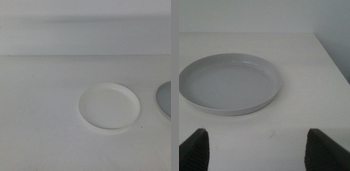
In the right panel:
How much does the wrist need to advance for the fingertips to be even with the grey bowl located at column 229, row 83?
11 in

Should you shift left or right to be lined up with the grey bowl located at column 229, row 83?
left

